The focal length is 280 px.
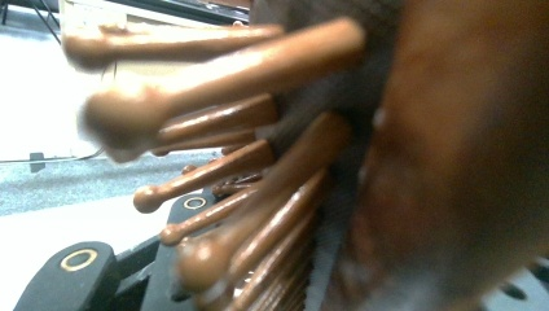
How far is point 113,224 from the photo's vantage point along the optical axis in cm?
30.2

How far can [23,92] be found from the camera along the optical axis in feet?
5.348

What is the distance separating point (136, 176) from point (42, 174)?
0.351m

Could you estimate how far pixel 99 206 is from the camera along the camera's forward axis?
1.045ft

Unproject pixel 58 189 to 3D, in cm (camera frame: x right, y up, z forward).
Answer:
(-85.4, -13.4, 110.3)

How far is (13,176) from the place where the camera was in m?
1.091

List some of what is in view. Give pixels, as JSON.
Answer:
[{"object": "wooden bristles", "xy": [214, 171]}]

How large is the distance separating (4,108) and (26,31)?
4.714ft

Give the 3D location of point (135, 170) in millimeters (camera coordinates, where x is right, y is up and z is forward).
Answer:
(-659, -69, 1326)

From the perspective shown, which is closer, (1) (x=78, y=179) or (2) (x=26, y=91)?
(1) (x=78, y=179)

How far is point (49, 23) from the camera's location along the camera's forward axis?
2.484 meters

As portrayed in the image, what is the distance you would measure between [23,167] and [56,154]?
134 millimetres

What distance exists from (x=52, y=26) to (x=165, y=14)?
212.0 centimetres

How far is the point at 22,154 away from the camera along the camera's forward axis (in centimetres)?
120.8

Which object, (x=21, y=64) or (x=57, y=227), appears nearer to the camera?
(x=57, y=227)

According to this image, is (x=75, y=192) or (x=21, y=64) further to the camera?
(x=21, y=64)

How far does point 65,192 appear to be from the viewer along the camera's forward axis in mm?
1100

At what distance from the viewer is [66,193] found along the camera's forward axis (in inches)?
43.25
